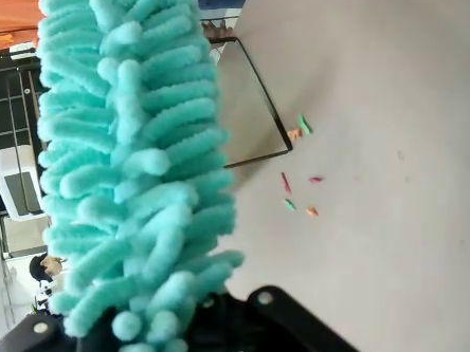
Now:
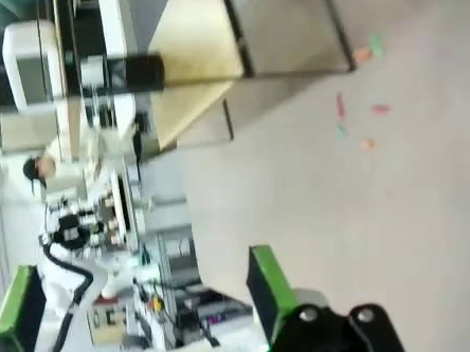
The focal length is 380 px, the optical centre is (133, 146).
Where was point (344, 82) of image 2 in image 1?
[285, 161]
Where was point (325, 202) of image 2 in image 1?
[290, 267]
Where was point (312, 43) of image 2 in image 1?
[256, 131]
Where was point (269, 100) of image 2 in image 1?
[233, 185]
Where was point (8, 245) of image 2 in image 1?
hidden
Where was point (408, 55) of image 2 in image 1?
[329, 129]
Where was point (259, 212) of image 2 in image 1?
[242, 286]
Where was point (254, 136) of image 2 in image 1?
hidden
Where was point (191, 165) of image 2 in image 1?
hidden
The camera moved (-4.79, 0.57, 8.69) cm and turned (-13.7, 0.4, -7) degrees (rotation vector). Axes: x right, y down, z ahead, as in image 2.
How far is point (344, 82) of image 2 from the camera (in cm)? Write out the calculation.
Match in image 1: (285, 161)
Lens distortion: too large to triangulate
Depth by eye ≈ 42.7 cm
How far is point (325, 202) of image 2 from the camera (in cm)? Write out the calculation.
Match in image 1: (290, 267)
Lens distortion: too large to triangulate
Depth by eye ≈ 49.5 cm
